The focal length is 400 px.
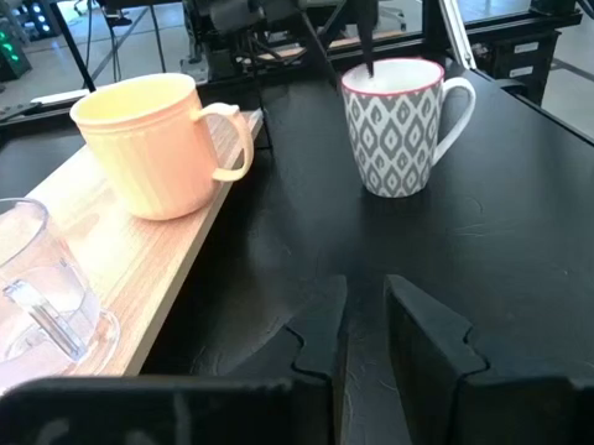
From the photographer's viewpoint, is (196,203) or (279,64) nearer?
(196,203)

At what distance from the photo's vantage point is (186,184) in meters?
0.303

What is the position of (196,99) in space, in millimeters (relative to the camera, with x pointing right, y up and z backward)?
(-71, 87, -290)

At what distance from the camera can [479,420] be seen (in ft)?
0.168

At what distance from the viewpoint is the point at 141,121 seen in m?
0.264

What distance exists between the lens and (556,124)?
0.428m

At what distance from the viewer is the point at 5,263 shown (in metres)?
0.166

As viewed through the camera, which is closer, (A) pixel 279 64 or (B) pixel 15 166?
(B) pixel 15 166

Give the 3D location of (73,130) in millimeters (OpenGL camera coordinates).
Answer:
(-336, 139, -633)

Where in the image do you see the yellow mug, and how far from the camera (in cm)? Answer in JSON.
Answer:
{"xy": [155, 142], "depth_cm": 27.4}

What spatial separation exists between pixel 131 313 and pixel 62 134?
49.3 cm

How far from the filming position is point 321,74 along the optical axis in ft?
2.215

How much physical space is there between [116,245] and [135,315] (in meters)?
0.082

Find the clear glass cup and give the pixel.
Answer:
[5, 291]

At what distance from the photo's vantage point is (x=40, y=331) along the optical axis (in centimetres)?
18.1

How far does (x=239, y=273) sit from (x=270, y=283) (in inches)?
1.20

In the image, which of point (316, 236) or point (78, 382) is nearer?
point (78, 382)

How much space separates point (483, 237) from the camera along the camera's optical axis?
1.018 ft

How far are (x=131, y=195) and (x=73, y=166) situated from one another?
0.172 metres
